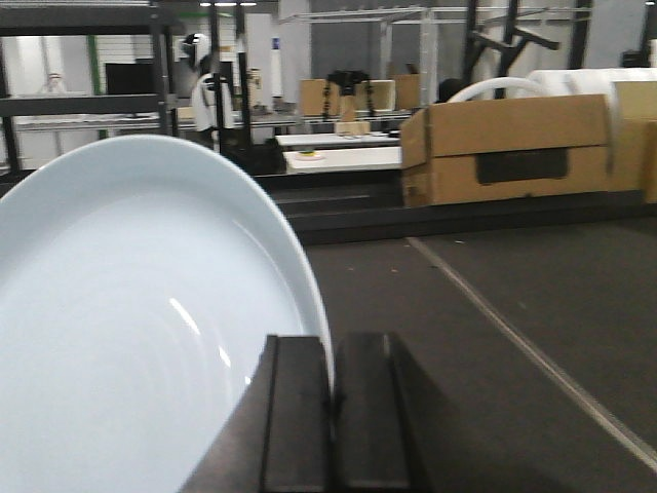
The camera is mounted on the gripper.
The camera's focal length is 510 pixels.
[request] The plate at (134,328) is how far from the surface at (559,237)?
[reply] About 48.4 in.
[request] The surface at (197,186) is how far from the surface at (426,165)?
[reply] About 46.1 in.
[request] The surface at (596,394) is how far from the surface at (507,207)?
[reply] About 27.7 in.
